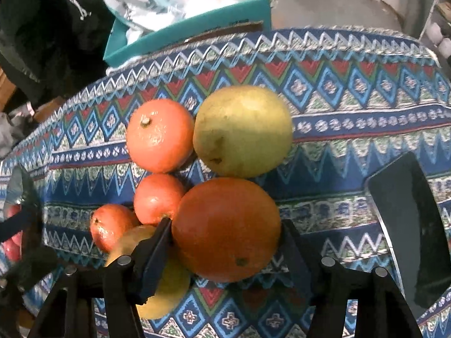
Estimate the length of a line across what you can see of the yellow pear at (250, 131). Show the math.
Physical size ~ 6.6 cm
Edges: (194, 131), (292, 131)
Size in the image = 292 - 194 = 98 px
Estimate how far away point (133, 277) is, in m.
0.065
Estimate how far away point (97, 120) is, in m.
0.209
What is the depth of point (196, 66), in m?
0.184
